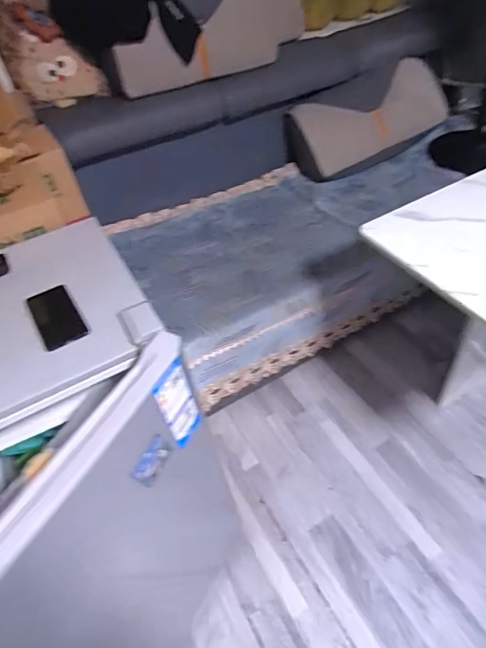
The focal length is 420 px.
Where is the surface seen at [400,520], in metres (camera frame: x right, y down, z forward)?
(0.456, 0.567, 1.180)

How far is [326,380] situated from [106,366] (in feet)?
3.295

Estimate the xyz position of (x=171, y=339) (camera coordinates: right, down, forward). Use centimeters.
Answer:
(-10.8, 2.5, 65.8)

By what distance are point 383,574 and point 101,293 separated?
1.017 m

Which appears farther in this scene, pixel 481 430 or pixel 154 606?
pixel 481 430

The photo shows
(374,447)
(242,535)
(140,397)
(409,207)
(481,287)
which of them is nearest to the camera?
(140,397)

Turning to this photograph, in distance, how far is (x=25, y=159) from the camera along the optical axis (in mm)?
1022

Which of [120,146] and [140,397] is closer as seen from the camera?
[140,397]

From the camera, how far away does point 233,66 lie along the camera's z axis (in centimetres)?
148.9

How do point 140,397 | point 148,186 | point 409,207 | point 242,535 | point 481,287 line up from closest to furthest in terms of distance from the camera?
point 140,397 → point 481,287 → point 409,207 → point 242,535 → point 148,186

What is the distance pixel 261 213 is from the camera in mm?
1588

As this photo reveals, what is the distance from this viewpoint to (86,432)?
1.894 feet

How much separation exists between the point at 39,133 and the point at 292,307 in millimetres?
820

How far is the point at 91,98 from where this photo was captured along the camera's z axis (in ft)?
4.483

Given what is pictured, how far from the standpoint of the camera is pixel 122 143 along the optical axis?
1.401 metres

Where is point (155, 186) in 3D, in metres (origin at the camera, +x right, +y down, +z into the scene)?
(-0.341, -0.549, 1.727)

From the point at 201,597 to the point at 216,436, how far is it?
0.462 metres

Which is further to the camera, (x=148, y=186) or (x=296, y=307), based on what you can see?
(x=148, y=186)

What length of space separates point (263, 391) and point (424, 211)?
31.31 inches

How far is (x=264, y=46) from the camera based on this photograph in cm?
157.1

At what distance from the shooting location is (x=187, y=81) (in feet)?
4.593

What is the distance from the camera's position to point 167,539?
3.952ft

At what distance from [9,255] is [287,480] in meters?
0.974
